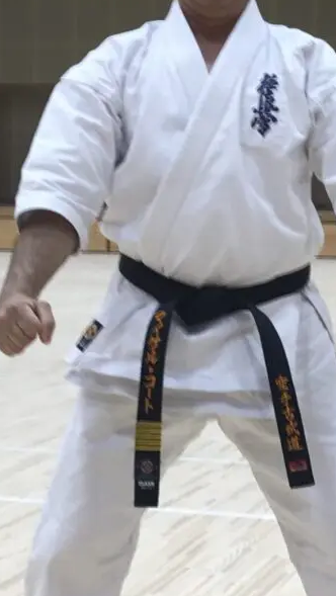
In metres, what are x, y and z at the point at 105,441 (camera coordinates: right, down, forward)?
(-0.10, 0.23, 2.05)

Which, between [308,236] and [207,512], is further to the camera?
[207,512]

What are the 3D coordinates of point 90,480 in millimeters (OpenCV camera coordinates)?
(-125, 294, 2045)

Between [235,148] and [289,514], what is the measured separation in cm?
60

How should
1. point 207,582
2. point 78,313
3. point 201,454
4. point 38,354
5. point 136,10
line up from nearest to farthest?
point 207,582, point 201,454, point 38,354, point 78,313, point 136,10

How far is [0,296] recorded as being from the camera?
6.37 ft

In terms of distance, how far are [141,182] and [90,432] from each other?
1.35ft

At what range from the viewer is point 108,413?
6.75 ft

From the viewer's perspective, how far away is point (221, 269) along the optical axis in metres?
2.02

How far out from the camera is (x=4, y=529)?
3829mm

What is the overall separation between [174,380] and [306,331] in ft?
0.76

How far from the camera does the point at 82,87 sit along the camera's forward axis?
2.02 m

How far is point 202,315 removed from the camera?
2.04m

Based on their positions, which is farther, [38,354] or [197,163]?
[38,354]

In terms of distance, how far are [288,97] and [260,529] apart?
2.07 m

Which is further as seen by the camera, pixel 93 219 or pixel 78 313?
pixel 78 313

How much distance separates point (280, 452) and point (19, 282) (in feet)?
1.64

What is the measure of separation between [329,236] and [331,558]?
15.7 meters

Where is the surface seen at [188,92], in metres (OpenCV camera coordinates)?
(0.03, -0.32, 2.00)

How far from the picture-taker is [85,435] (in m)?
2.06

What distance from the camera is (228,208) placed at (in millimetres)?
1950

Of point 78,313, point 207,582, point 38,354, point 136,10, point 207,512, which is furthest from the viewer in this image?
point 136,10

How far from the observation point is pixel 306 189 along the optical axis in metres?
2.08
